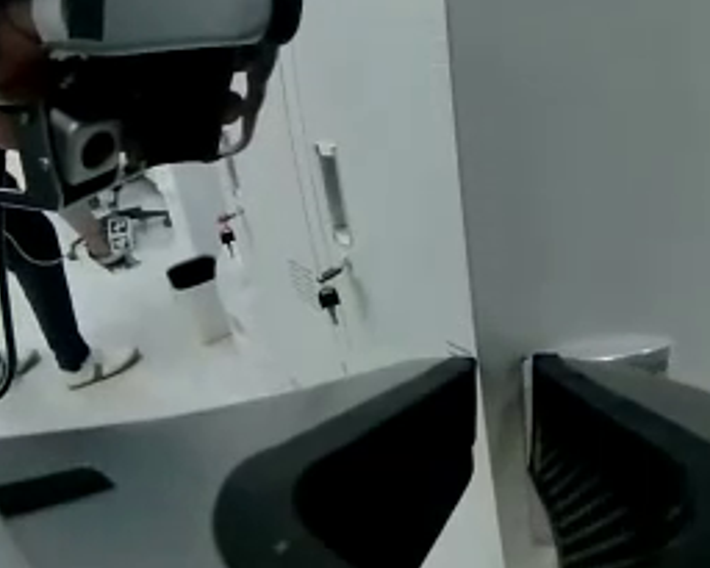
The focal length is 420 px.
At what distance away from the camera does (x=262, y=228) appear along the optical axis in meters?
0.63

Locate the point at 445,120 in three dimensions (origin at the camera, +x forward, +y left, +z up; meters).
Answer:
(0.262, -0.057, 0.108)

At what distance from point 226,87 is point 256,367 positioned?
3.840 feet

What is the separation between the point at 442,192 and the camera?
0.30m

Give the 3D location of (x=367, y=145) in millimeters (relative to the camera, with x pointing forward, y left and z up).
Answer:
(344, -7, 114)

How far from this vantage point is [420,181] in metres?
0.31

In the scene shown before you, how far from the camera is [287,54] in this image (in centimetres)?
39.1

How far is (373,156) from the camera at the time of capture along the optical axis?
0.34 meters

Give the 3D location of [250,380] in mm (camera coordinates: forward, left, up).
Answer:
(1310, 302, -282)

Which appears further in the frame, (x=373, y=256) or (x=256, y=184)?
(x=256, y=184)

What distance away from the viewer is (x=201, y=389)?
1.36 metres

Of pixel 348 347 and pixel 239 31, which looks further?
pixel 348 347

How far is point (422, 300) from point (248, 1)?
30.2 cm

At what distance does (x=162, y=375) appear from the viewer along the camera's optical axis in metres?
1.47

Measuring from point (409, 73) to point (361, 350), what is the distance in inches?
13.62

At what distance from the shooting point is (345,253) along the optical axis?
45.5 centimetres

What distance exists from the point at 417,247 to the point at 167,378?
1.33m

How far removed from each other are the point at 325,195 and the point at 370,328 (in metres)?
0.15

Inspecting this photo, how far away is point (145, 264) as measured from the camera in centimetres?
230.3

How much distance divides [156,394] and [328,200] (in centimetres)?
120.4

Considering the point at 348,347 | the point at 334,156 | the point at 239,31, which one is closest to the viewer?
the point at 239,31

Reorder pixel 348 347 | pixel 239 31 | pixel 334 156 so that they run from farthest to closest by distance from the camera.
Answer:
1. pixel 348 347
2. pixel 334 156
3. pixel 239 31
